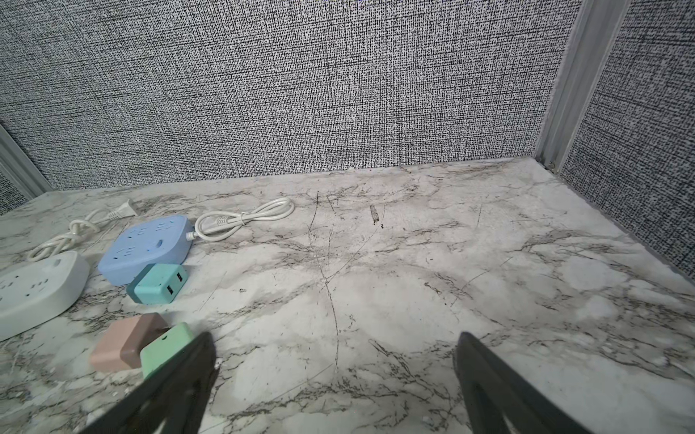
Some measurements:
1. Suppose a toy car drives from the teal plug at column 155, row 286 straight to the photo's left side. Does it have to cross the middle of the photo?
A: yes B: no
B
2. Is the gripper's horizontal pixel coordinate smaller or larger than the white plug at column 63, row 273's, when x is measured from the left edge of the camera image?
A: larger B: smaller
A
